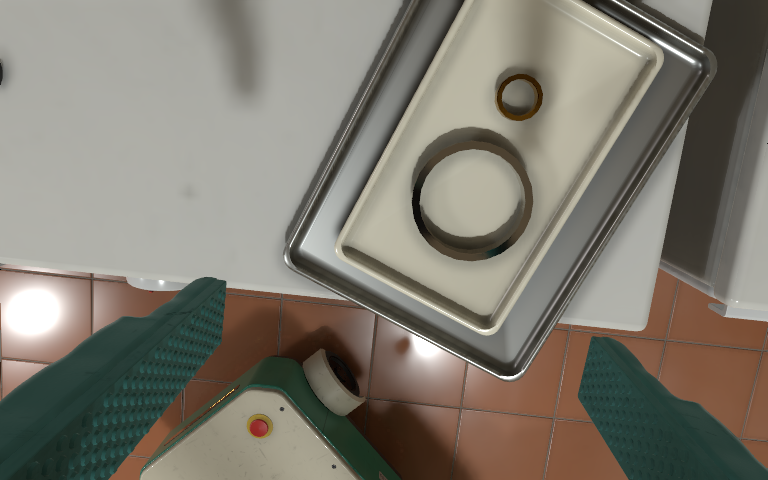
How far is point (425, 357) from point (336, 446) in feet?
0.919

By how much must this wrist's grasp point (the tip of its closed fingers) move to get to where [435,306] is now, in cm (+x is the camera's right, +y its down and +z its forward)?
(2.1, 0.0, 10.3)

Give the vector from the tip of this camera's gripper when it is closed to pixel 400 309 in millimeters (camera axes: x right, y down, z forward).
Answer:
(2, 4, 117)

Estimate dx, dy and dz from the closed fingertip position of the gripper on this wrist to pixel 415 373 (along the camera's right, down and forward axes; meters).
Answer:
(0.061, 0.252, 1.036)

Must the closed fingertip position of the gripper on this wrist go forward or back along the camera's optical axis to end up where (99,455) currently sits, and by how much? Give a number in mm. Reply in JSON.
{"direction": "back", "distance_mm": 85}

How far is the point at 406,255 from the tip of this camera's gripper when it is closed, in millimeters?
110

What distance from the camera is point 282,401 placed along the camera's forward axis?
3.362 feet

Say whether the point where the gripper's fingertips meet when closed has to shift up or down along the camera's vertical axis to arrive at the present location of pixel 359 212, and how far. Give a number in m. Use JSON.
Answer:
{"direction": "up", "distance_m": 0.050}

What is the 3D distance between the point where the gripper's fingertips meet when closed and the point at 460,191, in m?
0.121

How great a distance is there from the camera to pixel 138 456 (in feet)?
4.277

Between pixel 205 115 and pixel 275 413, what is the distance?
0.820 meters

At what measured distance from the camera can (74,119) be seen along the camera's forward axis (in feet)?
1.020

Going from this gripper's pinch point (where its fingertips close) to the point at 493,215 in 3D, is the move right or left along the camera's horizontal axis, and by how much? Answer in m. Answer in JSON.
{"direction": "right", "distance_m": 0.051}

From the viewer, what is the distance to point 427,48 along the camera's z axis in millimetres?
294

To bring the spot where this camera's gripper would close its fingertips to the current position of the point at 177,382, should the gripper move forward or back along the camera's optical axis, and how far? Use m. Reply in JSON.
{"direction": "back", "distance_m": 0.040}

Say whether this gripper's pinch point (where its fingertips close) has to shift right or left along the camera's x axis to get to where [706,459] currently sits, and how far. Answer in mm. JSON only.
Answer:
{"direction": "right", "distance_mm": 65}

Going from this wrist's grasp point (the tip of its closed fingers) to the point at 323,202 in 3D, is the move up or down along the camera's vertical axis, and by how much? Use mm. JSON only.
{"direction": "up", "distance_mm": 56}

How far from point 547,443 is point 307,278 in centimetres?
111.6

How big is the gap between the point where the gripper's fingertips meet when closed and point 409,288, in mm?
104

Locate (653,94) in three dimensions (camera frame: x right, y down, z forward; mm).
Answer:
(138, -75, 295)
